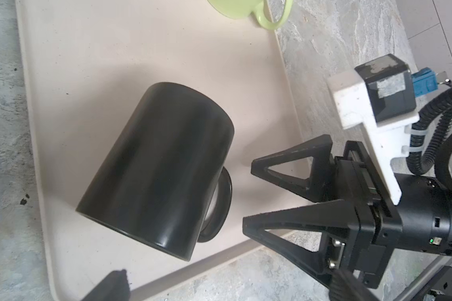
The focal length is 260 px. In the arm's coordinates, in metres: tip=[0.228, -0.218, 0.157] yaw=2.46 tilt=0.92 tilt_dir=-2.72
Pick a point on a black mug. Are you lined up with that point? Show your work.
Black mug: pixel (159, 166)
Spot straight below the gripper: (132, 253)
Error right in the image ≈ -0.007 m, ignoring height (the point only appears right of the landing spot because of the viewpoint)
Error up in the image ≈ 0.051 m
Image right, in the arm's axes = (cos(yaw), sin(yaw)) = (cos(2.46), sin(2.46)) = (-0.777, 0.630)
Image up, in the arm's axes = (-sin(yaw), cos(yaw)) = (-0.630, -0.777)
Move = error right * image right + error up * image up = -0.007 * (-0.777, 0.630) + 0.051 * (-0.630, -0.777) = (-0.027, -0.044) m
Target = tip + move = (0.228, -0.218) + (-0.027, -0.044) = (0.201, -0.262) m
Length of the move = sqrt((-0.027)^2 + (-0.044)^2) = 0.052 m
Lined up (within 0.02 m)? 0.052 >= 0.02, so no
